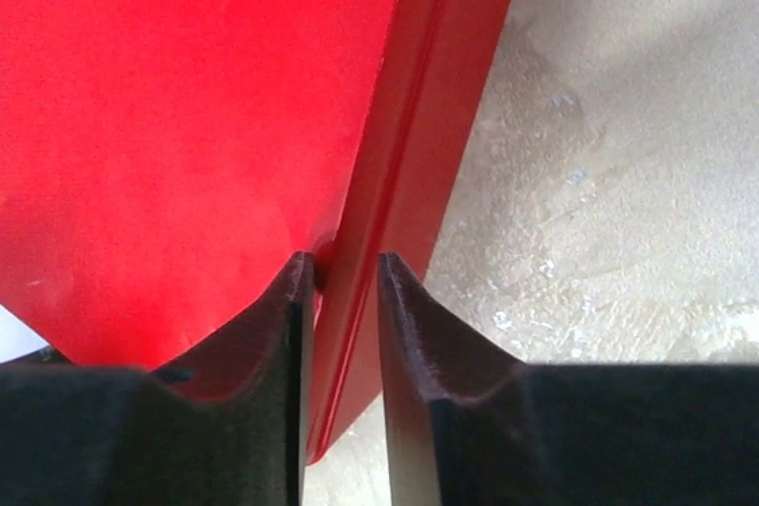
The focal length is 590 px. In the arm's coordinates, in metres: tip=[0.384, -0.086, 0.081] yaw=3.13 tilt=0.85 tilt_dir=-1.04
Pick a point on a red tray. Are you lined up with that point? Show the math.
Red tray: pixel (218, 31)
Where the gripper would land, going straight down: (347, 263)
Error right in the image ≈ -0.036 m
Error up in the image ≈ 0.059 m
Image right, in the arm's axes = (cos(yaw), sin(yaw)) = (cos(3.13), sin(3.13)) = (-1.000, 0.012)
Image up, in the arm's axes = (-sin(yaw), cos(yaw)) = (-0.012, -1.000)
Move = error right · image right + error up · image up = -0.036 · (-1.000, 0.012) + 0.059 · (-0.012, -1.000) = (0.035, -0.059) m
New position = tip + move = (0.384, -0.086) + (0.035, -0.059) = (0.419, -0.145) m
Distance to move = √(0.035² + (-0.059)²) = 0.069 m
Lined up (within 0.02 m)? 0.069 ≥ 0.02, so no
